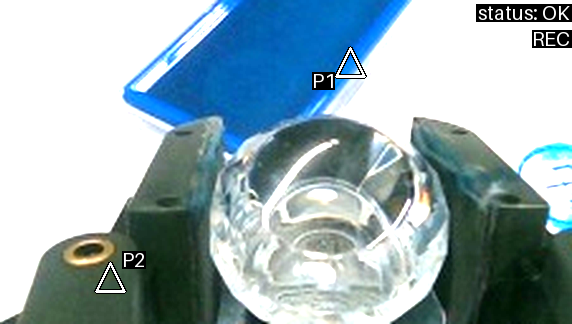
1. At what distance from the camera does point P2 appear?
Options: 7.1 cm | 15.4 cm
7.1 cm
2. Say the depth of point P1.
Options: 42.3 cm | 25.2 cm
25.2 cm
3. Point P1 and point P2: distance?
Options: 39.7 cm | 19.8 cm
19.8 cm
